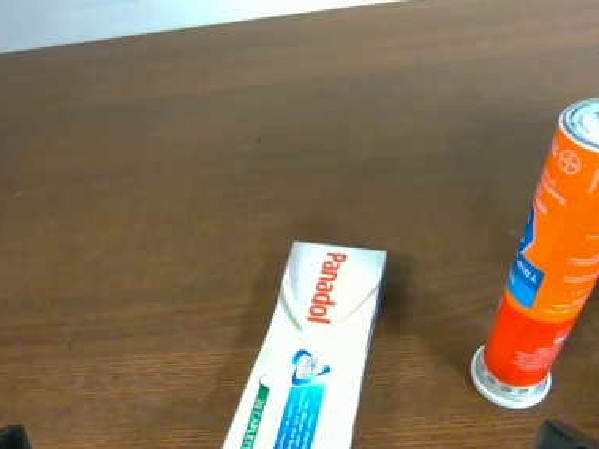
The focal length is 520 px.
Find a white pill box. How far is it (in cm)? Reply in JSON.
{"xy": [288, 443], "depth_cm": 20.3}
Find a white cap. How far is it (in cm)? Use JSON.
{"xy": [516, 397], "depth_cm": 22.7}
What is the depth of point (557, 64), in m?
0.425
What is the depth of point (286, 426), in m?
0.207
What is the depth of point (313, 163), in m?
0.371
